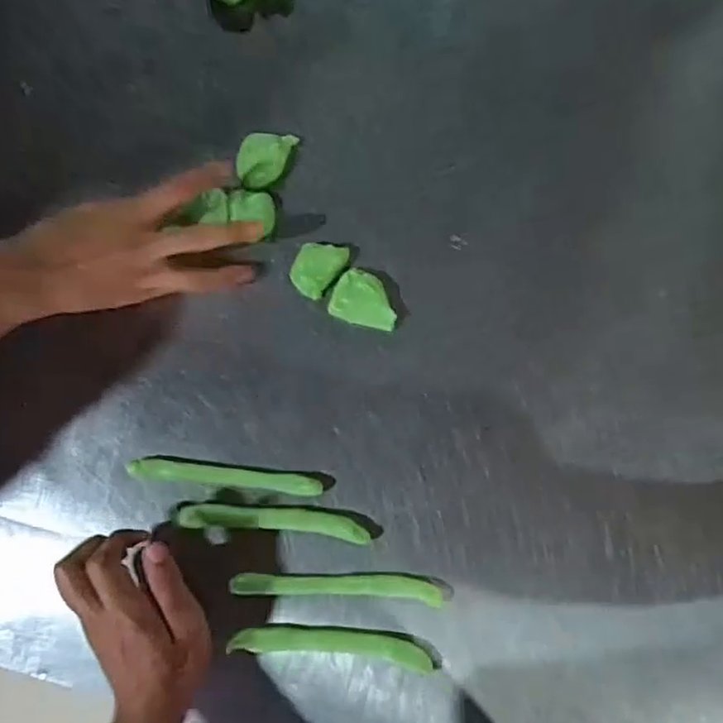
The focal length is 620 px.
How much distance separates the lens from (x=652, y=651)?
46.8 cm

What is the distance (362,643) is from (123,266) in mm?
333

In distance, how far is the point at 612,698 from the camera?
18.28 inches

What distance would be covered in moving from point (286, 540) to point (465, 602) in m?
0.14

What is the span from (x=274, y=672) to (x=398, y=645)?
0.10 m

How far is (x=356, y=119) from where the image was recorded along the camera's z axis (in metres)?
0.53

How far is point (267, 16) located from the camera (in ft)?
1.81

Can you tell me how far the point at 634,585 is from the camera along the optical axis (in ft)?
1.55

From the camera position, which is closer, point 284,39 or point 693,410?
point 693,410

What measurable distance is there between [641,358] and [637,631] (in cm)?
21.0

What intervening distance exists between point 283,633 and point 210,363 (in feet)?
0.71

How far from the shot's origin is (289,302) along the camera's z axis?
0.51 metres

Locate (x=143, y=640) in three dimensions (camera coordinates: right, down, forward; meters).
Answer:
(-0.140, 0.179, 0.397)

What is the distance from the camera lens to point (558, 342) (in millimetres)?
501

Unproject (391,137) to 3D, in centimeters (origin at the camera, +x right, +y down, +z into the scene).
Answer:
(2.6, -19.0, 52.5)

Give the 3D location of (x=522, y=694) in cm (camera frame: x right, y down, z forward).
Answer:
(12.1, 25.0, 46.5)

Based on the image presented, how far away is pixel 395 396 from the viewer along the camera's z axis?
0.50 m

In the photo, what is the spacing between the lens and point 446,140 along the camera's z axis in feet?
1.69

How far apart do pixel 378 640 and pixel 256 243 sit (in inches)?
12.75
